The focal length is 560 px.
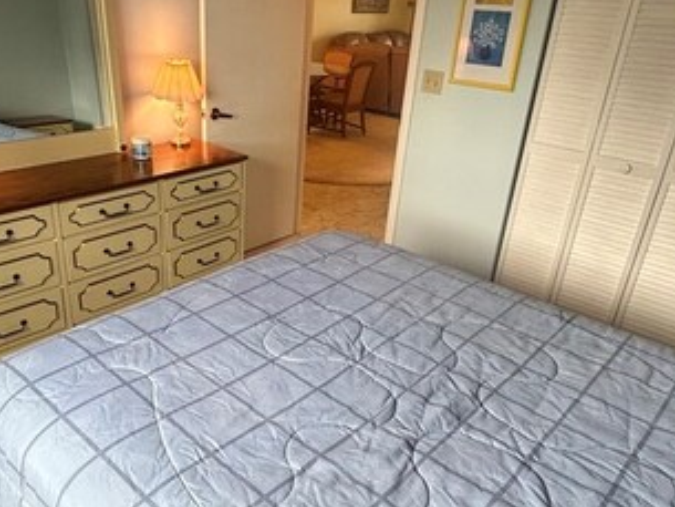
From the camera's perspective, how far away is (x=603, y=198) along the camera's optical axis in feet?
8.28

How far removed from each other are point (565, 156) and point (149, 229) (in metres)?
1.87

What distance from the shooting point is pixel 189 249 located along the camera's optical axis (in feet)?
8.78

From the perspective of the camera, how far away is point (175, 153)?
273cm

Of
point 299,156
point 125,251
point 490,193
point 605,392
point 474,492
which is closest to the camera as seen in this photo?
point 474,492

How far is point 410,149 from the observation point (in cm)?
300

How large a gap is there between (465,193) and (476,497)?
1.99 metres

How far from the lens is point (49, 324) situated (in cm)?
221

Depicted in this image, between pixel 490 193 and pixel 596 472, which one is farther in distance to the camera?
pixel 490 193

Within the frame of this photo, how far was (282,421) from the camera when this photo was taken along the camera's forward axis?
1214mm

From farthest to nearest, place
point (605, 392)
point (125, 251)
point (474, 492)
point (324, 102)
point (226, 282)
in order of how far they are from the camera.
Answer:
point (324, 102) → point (125, 251) → point (226, 282) → point (605, 392) → point (474, 492)

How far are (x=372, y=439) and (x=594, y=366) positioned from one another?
0.69 metres

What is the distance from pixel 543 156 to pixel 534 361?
136cm

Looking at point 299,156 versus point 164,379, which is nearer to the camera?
point 164,379

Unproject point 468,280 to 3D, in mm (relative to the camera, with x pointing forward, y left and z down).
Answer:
(1961, -434, 93)

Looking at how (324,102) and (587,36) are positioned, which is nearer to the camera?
(587,36)

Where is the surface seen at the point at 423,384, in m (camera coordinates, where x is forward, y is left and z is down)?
(1.40, -0.20, 0.32)

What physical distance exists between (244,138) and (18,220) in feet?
4.74

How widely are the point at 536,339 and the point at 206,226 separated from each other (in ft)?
5.49

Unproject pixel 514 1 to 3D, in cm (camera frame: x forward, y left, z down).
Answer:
(251, -75, -109)

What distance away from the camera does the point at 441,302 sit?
5.87ft

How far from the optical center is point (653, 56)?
2288 millimetres

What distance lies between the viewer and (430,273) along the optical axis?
77.6 inches
